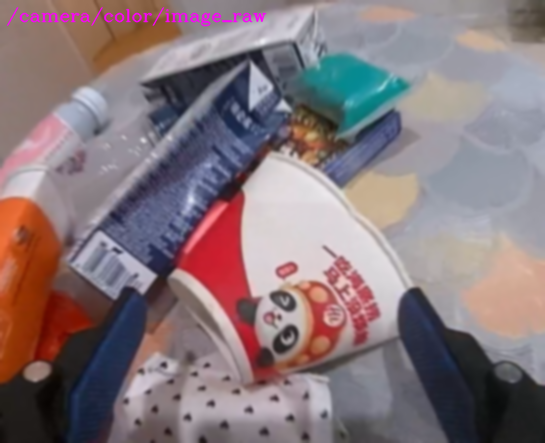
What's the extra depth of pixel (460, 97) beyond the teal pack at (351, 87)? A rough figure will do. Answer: ~34 mm.
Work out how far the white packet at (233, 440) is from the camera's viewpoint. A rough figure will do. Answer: ~119 mm.
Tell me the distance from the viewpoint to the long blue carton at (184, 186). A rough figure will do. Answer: ~166 mm.
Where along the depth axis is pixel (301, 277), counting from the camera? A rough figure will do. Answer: ~123 mm.
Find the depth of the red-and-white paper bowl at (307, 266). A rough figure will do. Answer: ~125 mm.
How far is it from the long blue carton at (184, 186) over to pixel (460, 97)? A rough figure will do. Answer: ~175 mm.
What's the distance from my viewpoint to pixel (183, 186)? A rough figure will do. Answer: ~166 mm.
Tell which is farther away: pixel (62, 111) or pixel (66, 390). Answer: Pixel (62, 111).
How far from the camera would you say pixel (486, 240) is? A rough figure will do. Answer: ~155 mm.
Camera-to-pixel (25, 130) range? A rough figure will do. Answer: ~1466 mm.
